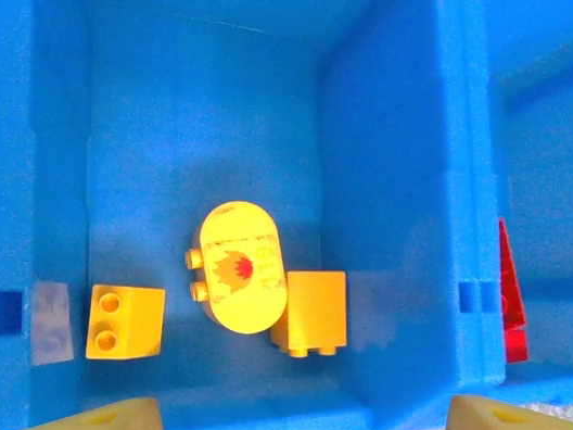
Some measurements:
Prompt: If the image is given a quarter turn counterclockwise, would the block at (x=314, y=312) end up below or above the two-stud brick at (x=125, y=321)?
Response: above

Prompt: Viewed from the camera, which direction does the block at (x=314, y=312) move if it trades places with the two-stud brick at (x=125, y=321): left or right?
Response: left

